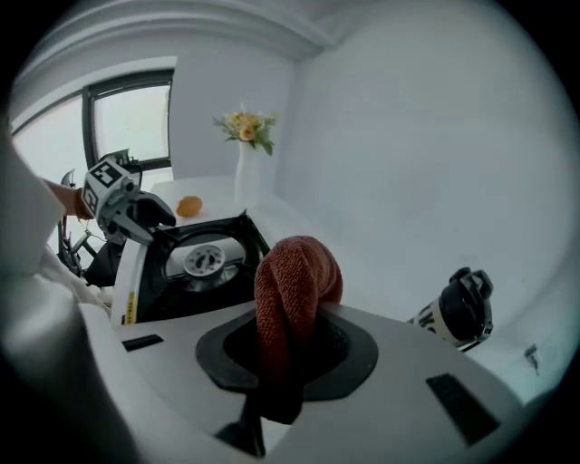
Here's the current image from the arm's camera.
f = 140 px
If I drew a straight line from the cloth seen at x=294, y=281 to the surface at x=231, y=157, how long would it be? approximately 1318 millimetres
Checking: how far is the cloth seen at x=294, y=281 from my camera right now? approximately 71 millimetres
is the surface at x=403, y=219 more distant from the lens than the stove seen at x=204, y=264 yes
Give the 3D distance separating the surface at x=301, y=163 and the stove seen at x=204, y=264. approximately 1097 millimetres
Need depth of the surface at x=275, y=343 from the camera. approximately 64 millimetres
Estimate, in the real 3D scene, the distance from the surface at x=275, y=343 to the surface at x=302, y=151. approximately 1205 millimetres
What's the distance from my viewpoint to the surface at x=357, y=152? approximately 680 millimetres
Checking: how far is the surface at x=296, y=321 from my camera right now? approximately 67 millimetres
